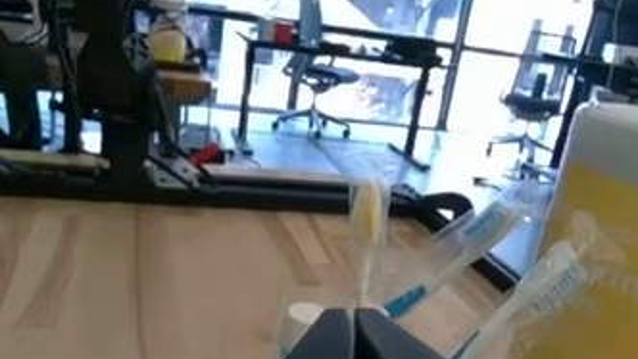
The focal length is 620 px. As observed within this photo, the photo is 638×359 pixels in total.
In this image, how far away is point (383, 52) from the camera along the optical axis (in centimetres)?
470.5

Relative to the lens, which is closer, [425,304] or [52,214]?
[425,304]

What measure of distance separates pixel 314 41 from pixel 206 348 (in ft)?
14.078

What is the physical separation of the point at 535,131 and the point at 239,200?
416.9cm

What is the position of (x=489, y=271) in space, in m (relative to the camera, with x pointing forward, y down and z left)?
(0.634, 0.094, -0.173)

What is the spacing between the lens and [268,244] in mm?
634

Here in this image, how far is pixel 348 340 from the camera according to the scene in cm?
8.9

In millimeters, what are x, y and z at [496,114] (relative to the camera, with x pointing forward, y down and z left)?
(4972, -502, -1385)

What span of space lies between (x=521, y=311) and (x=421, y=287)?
7.9cm

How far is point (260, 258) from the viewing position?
60.0 centimetres

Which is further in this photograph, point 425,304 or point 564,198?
point 425,304

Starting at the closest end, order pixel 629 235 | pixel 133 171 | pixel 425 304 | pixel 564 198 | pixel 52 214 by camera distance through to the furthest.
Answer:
pixel 629 235
pixel 564 198
pixel 425 304
pixel 52 214
pixel 133 171

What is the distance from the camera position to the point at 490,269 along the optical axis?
633 millimetres

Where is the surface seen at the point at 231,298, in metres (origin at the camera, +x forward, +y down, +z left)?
(0.513, 0.099, 0.073)

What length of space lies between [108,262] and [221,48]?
4204 mm

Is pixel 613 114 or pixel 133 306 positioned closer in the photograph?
pixel 613 114

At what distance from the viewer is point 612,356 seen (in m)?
0.297

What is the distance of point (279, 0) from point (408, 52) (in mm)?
1032

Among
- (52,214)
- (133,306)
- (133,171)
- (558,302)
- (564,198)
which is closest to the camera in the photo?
(558,302)

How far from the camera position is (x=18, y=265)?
19.95 inches

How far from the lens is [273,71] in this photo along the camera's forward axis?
15.216 feet

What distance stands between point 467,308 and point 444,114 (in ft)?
14.645

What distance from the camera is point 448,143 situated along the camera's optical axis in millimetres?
4969
